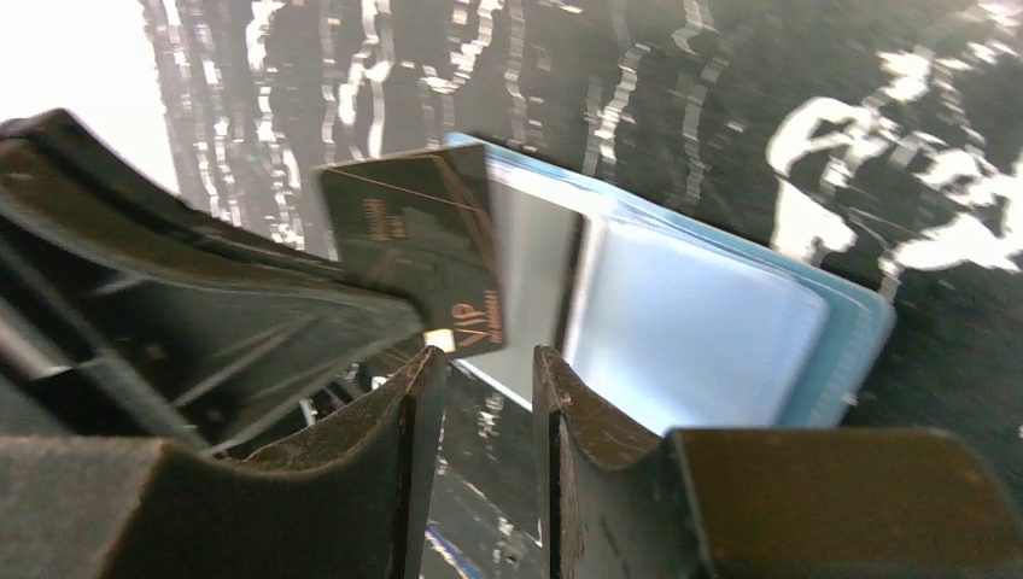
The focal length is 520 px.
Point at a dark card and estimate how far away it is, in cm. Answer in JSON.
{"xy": [407, 202], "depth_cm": 16.6}
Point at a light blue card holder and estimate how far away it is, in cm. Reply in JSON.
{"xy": [723, 337], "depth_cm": 14.6}
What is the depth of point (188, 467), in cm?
3.9
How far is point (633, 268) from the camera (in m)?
0.16
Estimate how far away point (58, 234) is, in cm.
12.0
